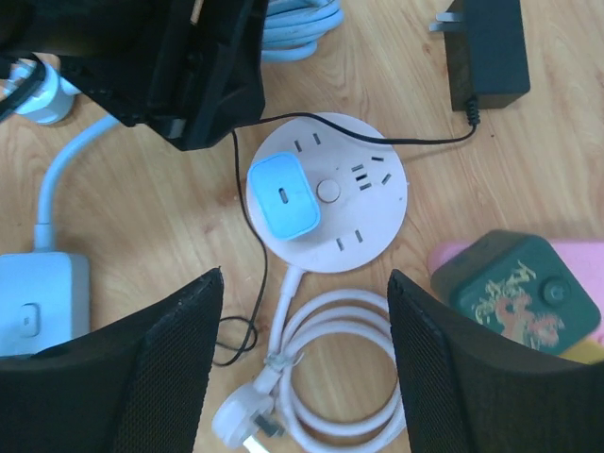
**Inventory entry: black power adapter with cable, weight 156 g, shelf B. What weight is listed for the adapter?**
The listed weight is 156 g.

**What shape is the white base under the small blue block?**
Round, like a flat disc

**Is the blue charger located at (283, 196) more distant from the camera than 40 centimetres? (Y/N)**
N

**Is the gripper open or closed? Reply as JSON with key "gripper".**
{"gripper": "open"}

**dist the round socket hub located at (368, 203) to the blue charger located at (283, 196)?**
7 centimetres

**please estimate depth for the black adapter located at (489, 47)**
26 centimetres

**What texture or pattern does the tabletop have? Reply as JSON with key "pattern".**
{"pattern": "wood grain"}

